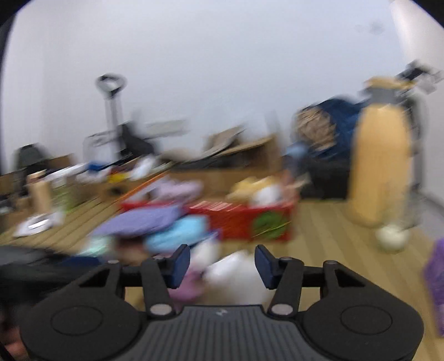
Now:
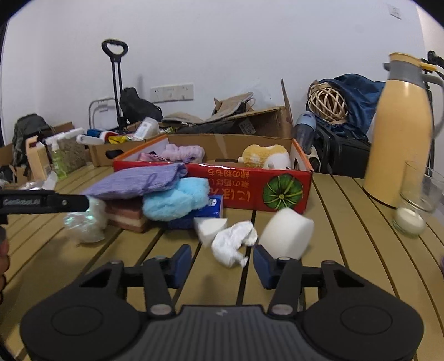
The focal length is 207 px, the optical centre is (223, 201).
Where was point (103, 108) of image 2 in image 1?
[100, 143]
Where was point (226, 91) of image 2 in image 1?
[218, 124]
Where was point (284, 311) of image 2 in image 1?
on the gripper
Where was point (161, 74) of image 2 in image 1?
[156, 109]
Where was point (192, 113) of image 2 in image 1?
[188, 147]
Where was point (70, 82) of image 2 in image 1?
[68, 114]
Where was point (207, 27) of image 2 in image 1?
[198, 61]
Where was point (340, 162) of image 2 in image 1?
[326, 189]
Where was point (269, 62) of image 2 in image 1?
[257, 93]
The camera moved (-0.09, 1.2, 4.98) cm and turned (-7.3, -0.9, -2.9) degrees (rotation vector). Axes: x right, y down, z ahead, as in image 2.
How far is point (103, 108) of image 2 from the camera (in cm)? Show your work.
In image 1: (100, 143)
Lens distortion: too large to triangulate
Depth by eye ≈ 108.9 cm
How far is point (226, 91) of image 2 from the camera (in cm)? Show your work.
In image 1: (218, 124)
Lens distortion: too large to triangulate
Depth by eye ≈ 93.4 cm
